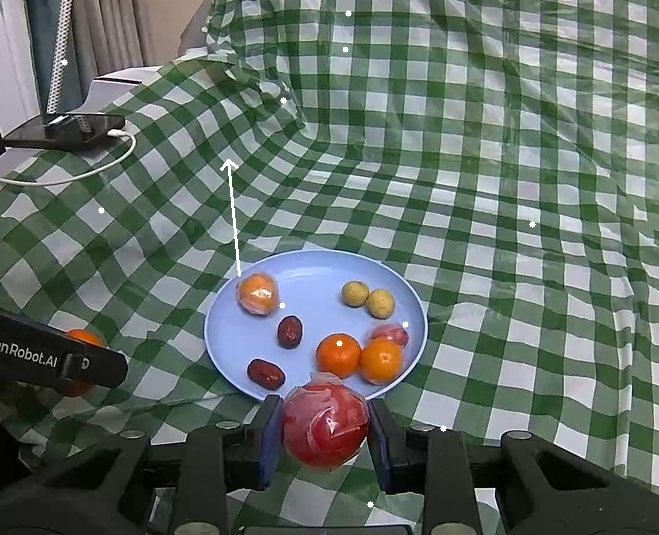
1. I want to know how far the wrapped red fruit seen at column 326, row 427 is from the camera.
The wrapped red fruit seen at column 326, row 427 has a depth from the camera of 4.9in.
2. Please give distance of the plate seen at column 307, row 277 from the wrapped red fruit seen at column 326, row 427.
The straight-line distance between the plate seen at column 307, row 277 and the wrapped red fruit seen at column 326, row 427 is 12.9in.
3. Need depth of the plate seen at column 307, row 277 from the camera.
From where the picture was taken, the plate seen at column 307, row 277 is about 17.6in away.
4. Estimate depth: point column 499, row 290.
Point column 499, row 290 sits 17.2in from the camera.
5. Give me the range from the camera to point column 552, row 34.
Point column 552, row 34 has a depth from the camera of 20.9in.
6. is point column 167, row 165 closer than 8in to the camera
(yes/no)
No
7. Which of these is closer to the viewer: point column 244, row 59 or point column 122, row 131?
Comparing point column 244, row 59 with point column 122, row 131, the nearer to the camera is point column 122, row 131.
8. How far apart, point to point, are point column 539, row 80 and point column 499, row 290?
The real-world distance between point column 539, row 80 and point column 499, row 290 is approximately 14.1in.
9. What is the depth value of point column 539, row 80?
The distance between the lens and point column 539, row 80 is 22.0in.
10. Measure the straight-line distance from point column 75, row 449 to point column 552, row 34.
The straight-line distance between point column 75, row 449 and point column 552, row 34 is 30.8in.
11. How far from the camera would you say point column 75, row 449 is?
From the lens, point column 75, row 449 is about 11.3in away.
